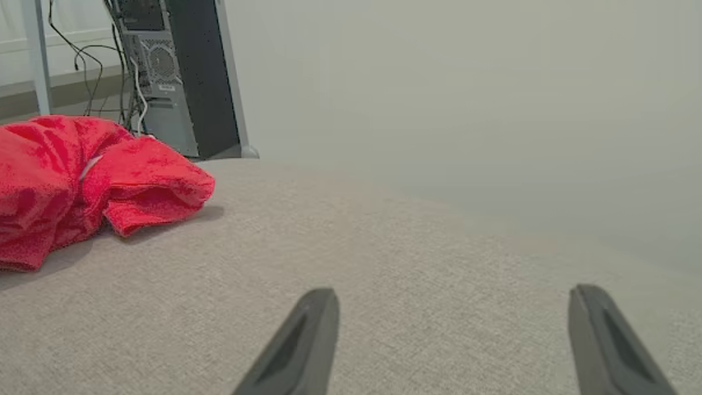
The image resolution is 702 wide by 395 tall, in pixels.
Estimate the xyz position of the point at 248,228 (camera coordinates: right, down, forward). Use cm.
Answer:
(-6.7, 2.1, 40.0)

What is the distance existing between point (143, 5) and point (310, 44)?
2.765ft

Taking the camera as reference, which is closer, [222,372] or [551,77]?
[222,372]

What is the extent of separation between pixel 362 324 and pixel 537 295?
0.306ft

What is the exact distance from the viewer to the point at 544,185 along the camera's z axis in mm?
657

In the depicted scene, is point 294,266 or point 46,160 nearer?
point 294,266

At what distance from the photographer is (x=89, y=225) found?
39.8 centimetres

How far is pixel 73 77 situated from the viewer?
8.041 ft

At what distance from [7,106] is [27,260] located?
6.712ft

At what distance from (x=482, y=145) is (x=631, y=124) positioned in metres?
0.19

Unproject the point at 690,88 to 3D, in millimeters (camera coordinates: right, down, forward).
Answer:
(323, -106, 513)

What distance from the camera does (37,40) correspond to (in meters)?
1.58

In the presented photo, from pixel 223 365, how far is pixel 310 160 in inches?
27.53

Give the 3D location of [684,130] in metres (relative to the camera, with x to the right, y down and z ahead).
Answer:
(0.326, -0.068, 0.527)

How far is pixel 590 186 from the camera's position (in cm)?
61.5

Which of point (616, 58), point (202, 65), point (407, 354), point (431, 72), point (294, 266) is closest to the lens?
point (407, 354)

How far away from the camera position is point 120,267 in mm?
359

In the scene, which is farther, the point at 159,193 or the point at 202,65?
the point at 202,65

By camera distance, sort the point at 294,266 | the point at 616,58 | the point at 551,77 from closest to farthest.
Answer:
the point at 294,266 → the point at 616,58 → the point at 551,77

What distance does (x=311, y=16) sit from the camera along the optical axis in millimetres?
837

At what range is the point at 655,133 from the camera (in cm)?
54.8

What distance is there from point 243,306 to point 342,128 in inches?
23.25

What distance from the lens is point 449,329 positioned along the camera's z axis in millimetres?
260
